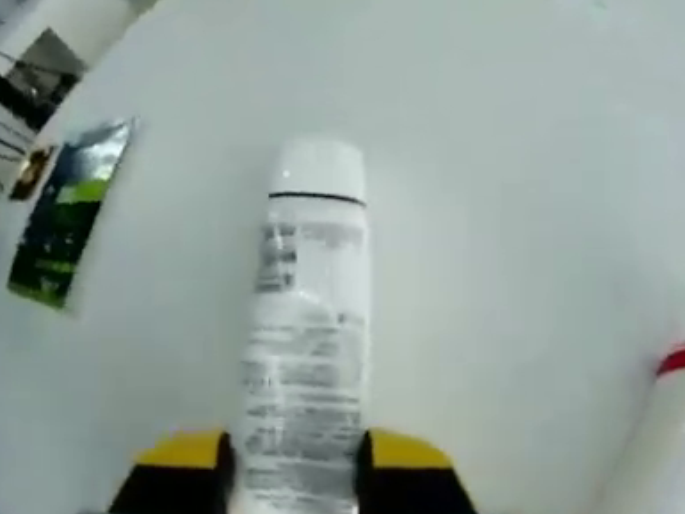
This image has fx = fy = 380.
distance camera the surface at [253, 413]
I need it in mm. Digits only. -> 103
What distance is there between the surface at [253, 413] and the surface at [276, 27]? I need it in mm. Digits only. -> 267
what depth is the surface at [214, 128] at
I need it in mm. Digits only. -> 212
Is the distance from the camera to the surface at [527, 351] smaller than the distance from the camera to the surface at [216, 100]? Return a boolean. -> True
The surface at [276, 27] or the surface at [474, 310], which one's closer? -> surface at [474, 310]
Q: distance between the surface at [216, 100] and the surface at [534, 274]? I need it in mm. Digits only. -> 214
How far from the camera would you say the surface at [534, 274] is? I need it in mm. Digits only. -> 140
